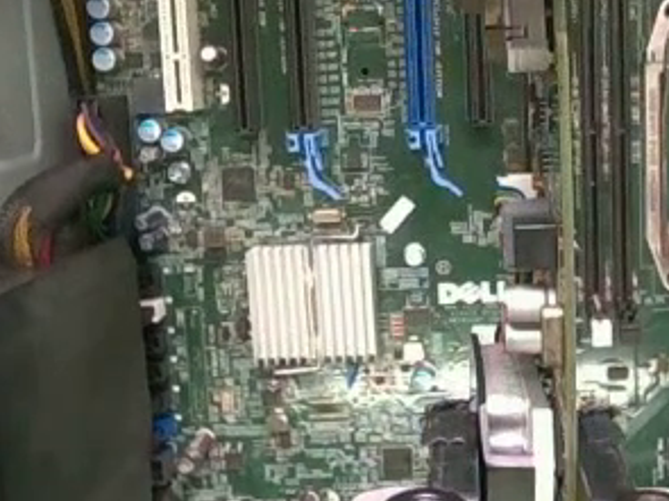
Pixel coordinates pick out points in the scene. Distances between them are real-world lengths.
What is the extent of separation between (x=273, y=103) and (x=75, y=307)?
9.6 cm

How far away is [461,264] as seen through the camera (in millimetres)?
317

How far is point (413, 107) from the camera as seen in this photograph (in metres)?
0.298

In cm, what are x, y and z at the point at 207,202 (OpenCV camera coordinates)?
(-4.4, -1.7, 32.6)

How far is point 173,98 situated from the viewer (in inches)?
12.03

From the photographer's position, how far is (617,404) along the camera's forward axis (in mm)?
319

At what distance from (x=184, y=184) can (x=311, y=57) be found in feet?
0.213

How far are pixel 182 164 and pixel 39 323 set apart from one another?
90 mm

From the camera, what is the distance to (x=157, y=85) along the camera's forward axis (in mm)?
317

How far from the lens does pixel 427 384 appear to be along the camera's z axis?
1.076 ft

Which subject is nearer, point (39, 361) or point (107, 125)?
point (39, 361)

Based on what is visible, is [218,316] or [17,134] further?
[218,316]

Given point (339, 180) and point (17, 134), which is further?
point (339, 180)

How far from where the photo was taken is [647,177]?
29.9cm

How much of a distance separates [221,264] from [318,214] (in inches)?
1.57

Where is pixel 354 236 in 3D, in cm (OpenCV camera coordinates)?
(0.8, -0.5, 31.9)

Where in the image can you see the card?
[522, 440]

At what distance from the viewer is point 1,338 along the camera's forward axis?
0.232m
